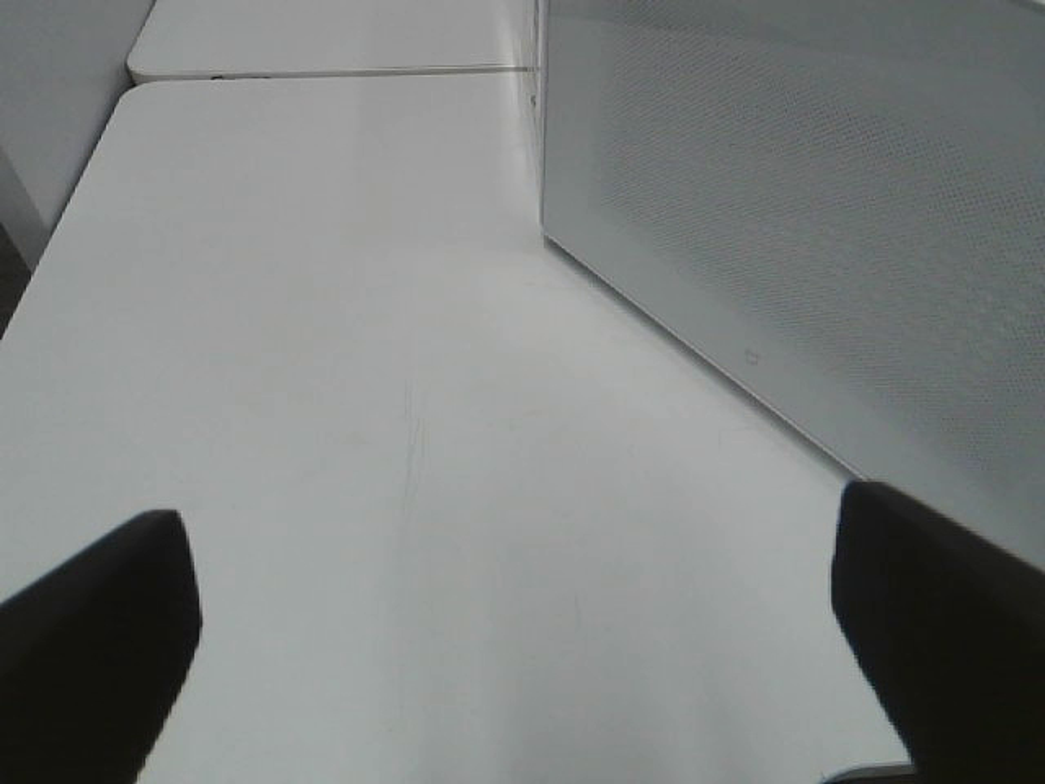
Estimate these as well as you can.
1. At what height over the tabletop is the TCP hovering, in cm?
26.0 cm.
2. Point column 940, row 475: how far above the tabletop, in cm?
5.0 cm.
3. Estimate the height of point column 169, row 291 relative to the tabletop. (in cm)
0.0 cm.
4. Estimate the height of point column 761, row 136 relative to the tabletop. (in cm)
15.9 cm.
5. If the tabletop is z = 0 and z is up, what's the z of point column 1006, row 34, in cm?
23.8 cm.
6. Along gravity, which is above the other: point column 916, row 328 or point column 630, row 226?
Point column 916, row 328.
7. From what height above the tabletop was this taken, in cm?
37.2 cm.
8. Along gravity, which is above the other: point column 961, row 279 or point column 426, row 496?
Point column 961, row 279.
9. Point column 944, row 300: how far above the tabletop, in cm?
13.6 cm.
